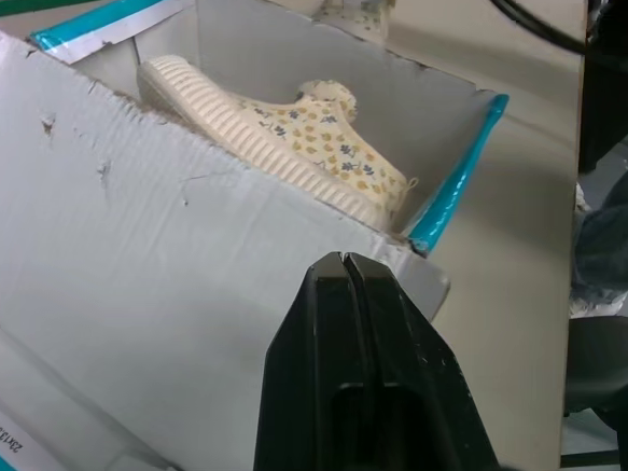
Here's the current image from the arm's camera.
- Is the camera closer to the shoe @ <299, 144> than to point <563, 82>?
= yes
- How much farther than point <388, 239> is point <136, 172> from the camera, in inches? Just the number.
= 1.1
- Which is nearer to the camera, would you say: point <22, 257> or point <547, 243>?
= point <22, 257>
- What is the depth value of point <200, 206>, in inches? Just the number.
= 6.0
